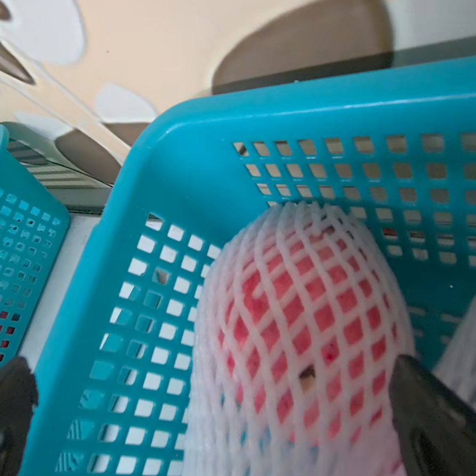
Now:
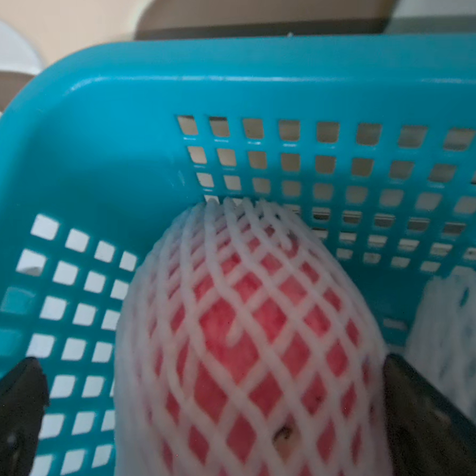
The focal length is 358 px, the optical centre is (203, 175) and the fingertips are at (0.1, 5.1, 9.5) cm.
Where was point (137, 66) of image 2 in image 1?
[205, 113]
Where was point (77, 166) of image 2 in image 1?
[176, 183]
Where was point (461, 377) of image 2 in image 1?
out of view
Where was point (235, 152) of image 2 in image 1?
[277, 166]
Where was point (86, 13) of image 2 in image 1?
[179, 79]
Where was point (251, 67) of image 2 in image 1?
[274, 106]
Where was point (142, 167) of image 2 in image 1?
[221, 181]
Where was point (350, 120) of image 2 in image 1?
[347, 136]
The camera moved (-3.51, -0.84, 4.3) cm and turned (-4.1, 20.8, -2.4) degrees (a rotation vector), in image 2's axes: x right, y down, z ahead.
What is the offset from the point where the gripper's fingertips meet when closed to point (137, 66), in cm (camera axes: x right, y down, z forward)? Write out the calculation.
Same point in image 1: (205, 113)
Lens distortion: small
With the camera's turn undone = (205, 113) rotated by (4.1, -20.8, 2.4) degrees = (72, 78)
Parallax in x = 72 − 137 = -65 px
Pixels from centre = 72 − 203 = -131 px
Depth = (focal length × move right − pixels from centre × move ahead) / parallax = (358 × (-3.51) − (-131) × 4.3) / (-65) = (-1256.58 − (-563.3)) / (-65) = -693.28 / (-65) = 10.7 cm
Right of the camera ≈ -2.0 cm
Down from the camera ≈ -3.0 cm
Offset = (right, down, depth) − fingertips = (-2.0, -3.0, 10.7) − (0.1, 5.1, 9.5) = (-2.1, -8.1, 1.2) cm
Would closing now pinch that exact spot? no
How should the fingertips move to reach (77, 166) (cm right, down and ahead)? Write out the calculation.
Same point in image 1: (176, 183)
Lens distortion: small
With the camera's turn undone = (176, 183) rotated by (4.1, -20.8, 2.4) degrees = (35, 152)
Parallax in x = 35 − 77 = -42 px
Pixels from centre = 35 − 203 = -168 px
Depth = (focal length × move right − pixels from centre × move ahead) / parallax = (358 × (-3.51) − (-168) × 4.3) / (-42) = (-1256.58 − (-722.4)) / (-42) = -534.18 / (-42) = 12.7 cm
Right of the camera = (x − centre x) × depth / focal length = (77 − 203) × 12.7 / 358 = -4.5 cm
Down from the camera = (y − centre y) × depth / focal length = (166 − 175) × 12.7 / 358 = -0.3 cm
Offset = (right, down, depth) − fingertips = (-4.5, -0.3, 12.7) − (0.1, 5.1, 9.5) = (-4.6, -5.4, 3.2) cm
Would closing now pinch that exact spot? no
